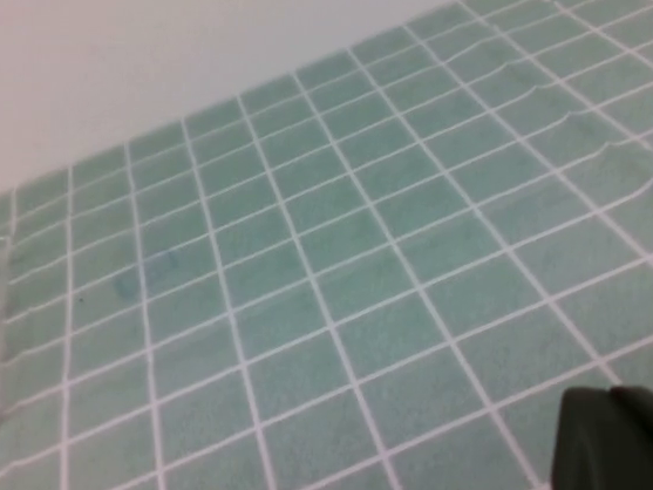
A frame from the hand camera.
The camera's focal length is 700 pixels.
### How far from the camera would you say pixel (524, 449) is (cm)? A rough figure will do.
That's 29 centimeters.

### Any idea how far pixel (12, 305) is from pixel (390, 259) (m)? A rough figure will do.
They're about 0.24 meters apart.

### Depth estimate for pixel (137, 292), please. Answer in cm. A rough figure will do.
Looks like 43 centimeters.

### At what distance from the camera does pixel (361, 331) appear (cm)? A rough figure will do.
Estimated at 36 centimeters.

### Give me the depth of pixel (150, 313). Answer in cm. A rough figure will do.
Maybe 41 centimeters.

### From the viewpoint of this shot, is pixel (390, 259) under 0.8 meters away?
yes

